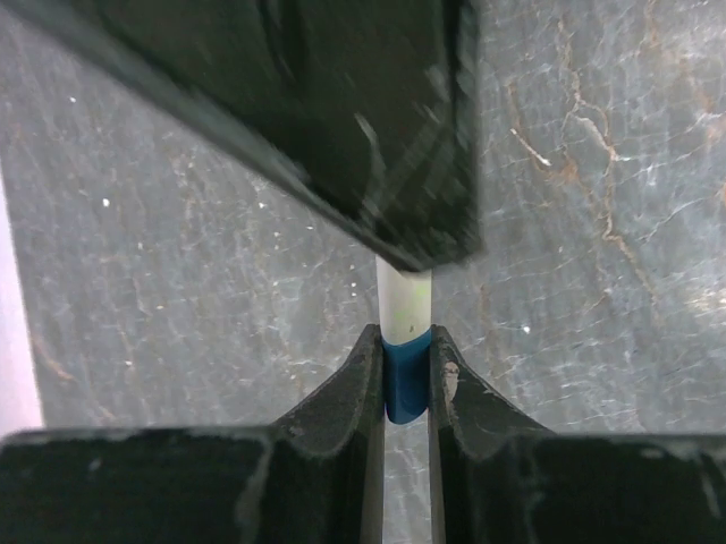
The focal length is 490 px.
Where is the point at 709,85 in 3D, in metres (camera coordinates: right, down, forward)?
(0.191, -0.103, 0.251)

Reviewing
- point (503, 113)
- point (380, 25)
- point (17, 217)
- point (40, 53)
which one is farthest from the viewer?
point (17, 217)

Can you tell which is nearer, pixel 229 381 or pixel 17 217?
pixel 229 381

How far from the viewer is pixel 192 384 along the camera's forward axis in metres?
0.47

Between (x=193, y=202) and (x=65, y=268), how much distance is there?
0.19 m

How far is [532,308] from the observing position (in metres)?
0.32

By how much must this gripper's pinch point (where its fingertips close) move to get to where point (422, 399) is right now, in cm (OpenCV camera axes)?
(0.1, 1.3, -2.5)

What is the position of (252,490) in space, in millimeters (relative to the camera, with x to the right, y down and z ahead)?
(-8, 16, 36)

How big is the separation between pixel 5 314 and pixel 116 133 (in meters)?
0.27

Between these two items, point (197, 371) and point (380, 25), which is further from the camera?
point (197, 371)

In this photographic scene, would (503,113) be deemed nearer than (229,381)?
Yes

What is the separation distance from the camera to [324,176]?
61 mm

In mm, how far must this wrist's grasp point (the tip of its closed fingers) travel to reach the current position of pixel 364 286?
224

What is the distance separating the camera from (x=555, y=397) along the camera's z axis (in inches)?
12.57

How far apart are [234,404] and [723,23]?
0.45 metres

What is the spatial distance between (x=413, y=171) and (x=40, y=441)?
0.05 meters

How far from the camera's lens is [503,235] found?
31.7 centimetres

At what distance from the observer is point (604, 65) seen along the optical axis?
0.27 meters

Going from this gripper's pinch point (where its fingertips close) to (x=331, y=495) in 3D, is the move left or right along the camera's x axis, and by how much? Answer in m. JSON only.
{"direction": "left", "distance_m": 0.017}

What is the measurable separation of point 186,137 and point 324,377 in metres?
0.23

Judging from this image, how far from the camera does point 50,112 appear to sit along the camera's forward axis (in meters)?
0.50

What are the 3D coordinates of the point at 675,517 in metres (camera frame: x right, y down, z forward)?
(0.020, 0.016, 0.030)

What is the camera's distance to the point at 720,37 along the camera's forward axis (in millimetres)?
245

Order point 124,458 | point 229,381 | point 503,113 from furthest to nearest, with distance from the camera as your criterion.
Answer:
point 229,381 → point 503,113 → point 124,458

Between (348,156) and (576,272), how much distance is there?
275 millimetres

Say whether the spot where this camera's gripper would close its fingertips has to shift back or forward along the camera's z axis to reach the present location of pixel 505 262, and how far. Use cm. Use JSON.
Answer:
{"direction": "forward", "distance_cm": 17.1}

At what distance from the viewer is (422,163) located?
0.07 metres
